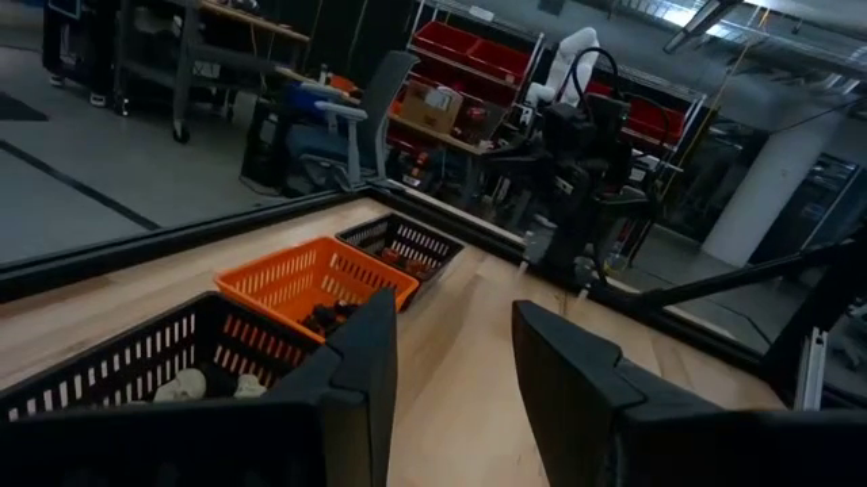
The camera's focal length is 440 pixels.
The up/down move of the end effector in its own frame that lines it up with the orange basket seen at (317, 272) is 12.3 centimetres down.
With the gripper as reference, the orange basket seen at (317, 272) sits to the left.
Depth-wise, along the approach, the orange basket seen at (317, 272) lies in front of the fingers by 31.9 centimetres.
